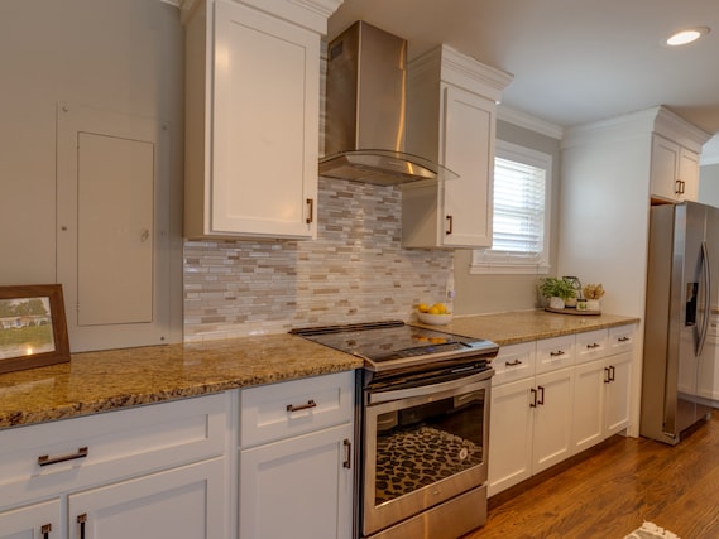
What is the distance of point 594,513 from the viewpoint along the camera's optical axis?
2178 millimetres

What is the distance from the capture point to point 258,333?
195cm

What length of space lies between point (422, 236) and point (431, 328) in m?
0.53

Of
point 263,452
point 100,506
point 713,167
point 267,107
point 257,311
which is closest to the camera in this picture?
point 100,506

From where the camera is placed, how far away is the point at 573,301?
10.9ft

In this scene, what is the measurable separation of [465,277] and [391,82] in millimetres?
1414

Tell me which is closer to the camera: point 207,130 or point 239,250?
point 207,130

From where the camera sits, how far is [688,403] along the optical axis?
3.15 meters

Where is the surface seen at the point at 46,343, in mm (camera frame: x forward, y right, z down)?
(1365, -1055, 251)

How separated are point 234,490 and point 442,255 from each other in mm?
1868

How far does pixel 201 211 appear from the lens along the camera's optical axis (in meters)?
1.56

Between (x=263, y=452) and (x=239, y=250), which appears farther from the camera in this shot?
(x=239, y=250)

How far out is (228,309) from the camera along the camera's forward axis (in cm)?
186

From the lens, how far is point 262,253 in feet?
6.45

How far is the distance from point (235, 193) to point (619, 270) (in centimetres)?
305

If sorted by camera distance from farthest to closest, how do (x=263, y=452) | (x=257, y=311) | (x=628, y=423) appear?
1. (x=628, y=423)
2. (x=257, y=311)
3. (x=263, y=452)

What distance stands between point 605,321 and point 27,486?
320cm

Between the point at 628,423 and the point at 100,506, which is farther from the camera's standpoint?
the point at 628,423

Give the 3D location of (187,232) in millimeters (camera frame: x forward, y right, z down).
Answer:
(1714, -723, -154)

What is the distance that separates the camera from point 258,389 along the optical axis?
1361 mm

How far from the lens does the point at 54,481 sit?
1.04 metres

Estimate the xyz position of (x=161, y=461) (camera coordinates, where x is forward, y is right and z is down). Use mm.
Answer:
(1195, -582, 563)

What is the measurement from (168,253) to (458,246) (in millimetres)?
1541
